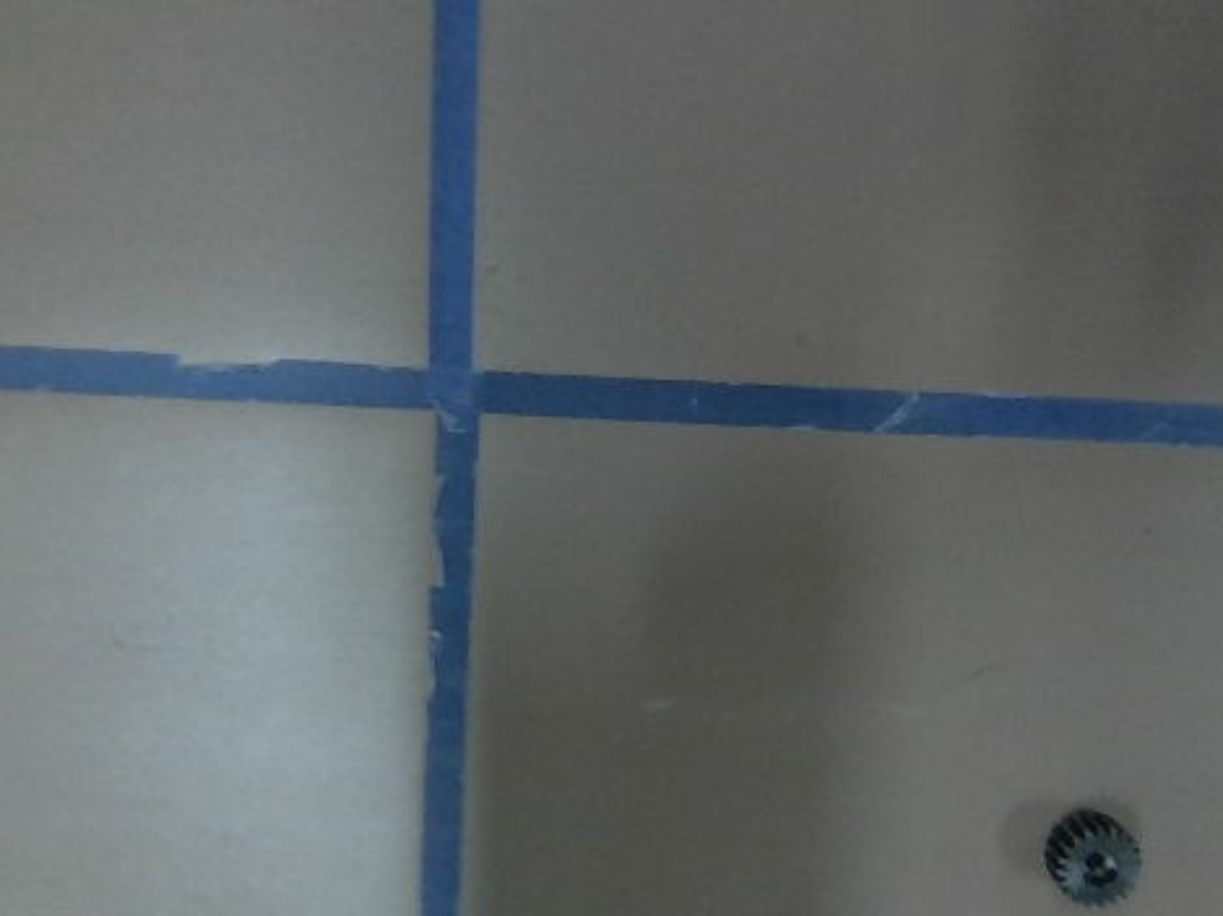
(1) is the small black toothed bearing gear thinner than 1 cm across
Solution: No.
(2) Estimate the camera's range to the small black toothed bearing gear.
Solution: The camera is 30.2 cm from the small black toothed bearing gear.
